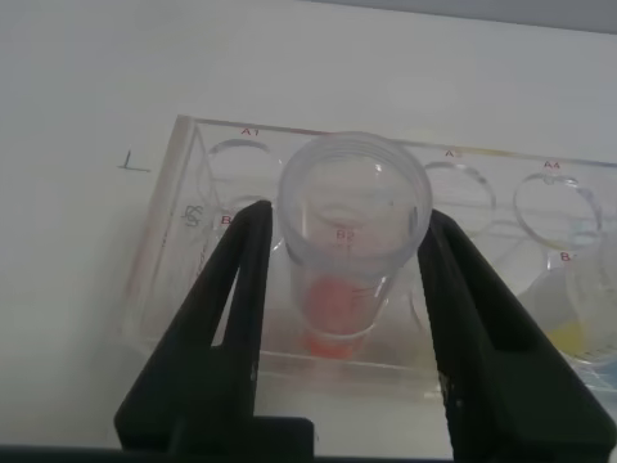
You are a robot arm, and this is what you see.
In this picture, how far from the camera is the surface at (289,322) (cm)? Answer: around 18.6 cm
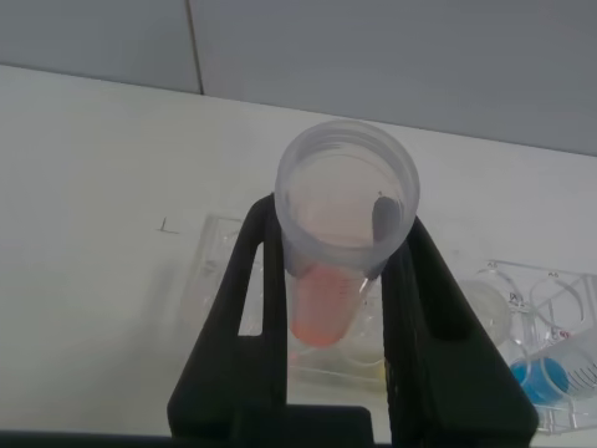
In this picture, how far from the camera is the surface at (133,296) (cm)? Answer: around 28.8 cm
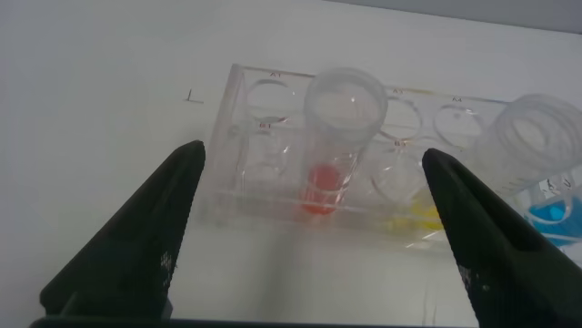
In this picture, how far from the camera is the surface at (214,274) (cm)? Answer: around 19.1 cm
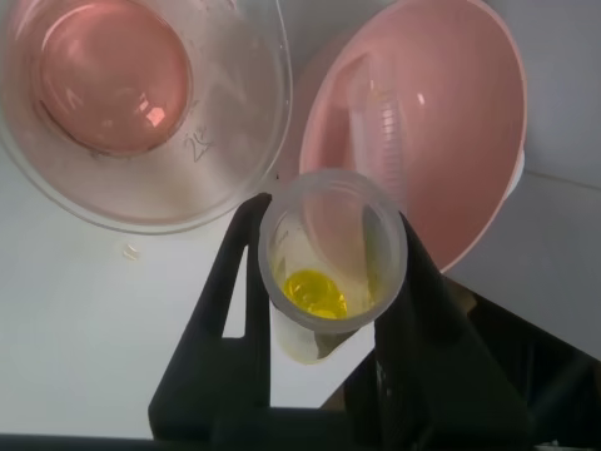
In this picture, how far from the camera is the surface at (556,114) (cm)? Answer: around 31.6 cm
